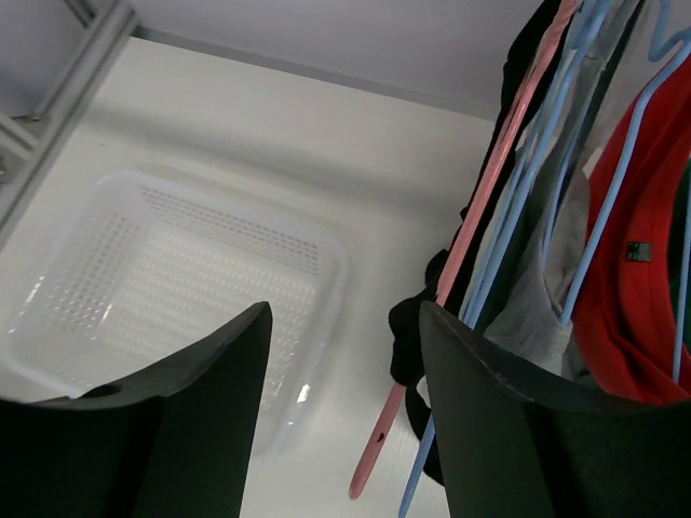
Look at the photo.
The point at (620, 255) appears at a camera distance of 0.347 m.
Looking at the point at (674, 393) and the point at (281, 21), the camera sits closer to the point at (674, 393).
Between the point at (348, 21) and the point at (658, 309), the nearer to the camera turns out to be the point at (658, 309).
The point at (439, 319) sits 0.125 m from the camera.
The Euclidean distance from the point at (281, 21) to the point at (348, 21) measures 0.110 m.
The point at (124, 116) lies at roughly 0.675 m from the camera.
